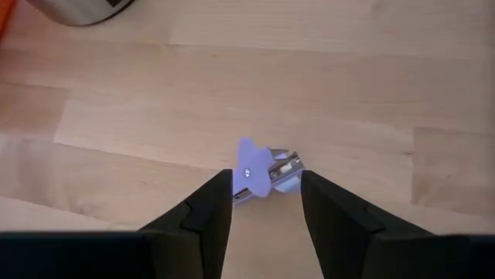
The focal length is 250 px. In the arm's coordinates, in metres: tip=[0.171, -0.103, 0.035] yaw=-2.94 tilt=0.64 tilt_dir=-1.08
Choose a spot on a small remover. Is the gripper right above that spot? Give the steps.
Small remover: pixel (263, 174)
Where the gripper would land: (279, 188)
Error right in the picture ≈ -0.009 m
Error up in the picture ≈ 0.008 m
Picture right, in the arm's axes = (cos(yaw), sin(yaw)) = (cos(-2.94), sin(-2.94)) = (-0.980, -0.200)
Picture up, in the arm's axes = (-sin(yaw), cos(yaw)) = (0.200, -0.980)
Move = error right × picture right + error up × picture up = -0.009 × (-0.980, -0.200) + 0.008 × (0.200, -0.980) = (0.010, -0.006) m
New position = tip + move = (0.171, -0.103) + (0.010, -0.006) = (0.181, -0.109) m
Length of the move = √(0.010² + (-0.006)²) = 0.012 m
Lined up (within 0.02 m)? 0.012 < 0.02, so yes
